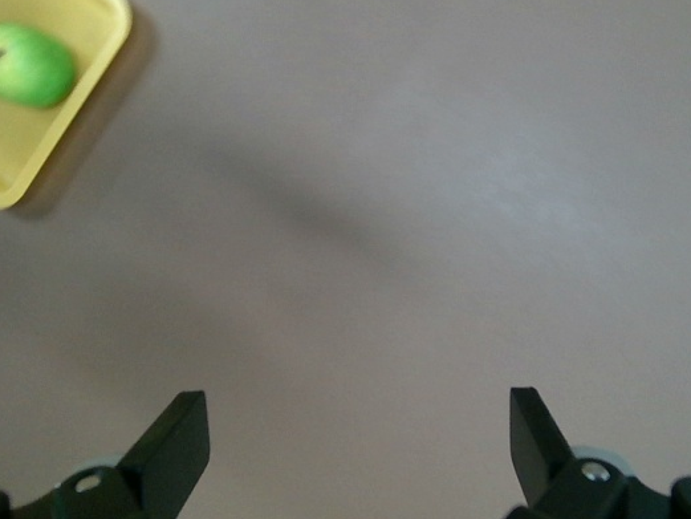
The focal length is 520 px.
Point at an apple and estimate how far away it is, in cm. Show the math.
Pixel: (21, 65)
Endpoints: (10, 102), (34, 30)
Apparent size = √((34 − 10)² + (102 − 30)²) = 76 px
True size ≈ 7.2 cm
Depth = focal length × true size / apparent size = 520 × 7.2 / 76 = 49.3 cm
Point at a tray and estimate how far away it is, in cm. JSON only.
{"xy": [93, 63], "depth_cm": 51.2}
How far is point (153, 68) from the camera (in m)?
0.538
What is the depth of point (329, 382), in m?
0.547
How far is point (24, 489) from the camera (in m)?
0.579
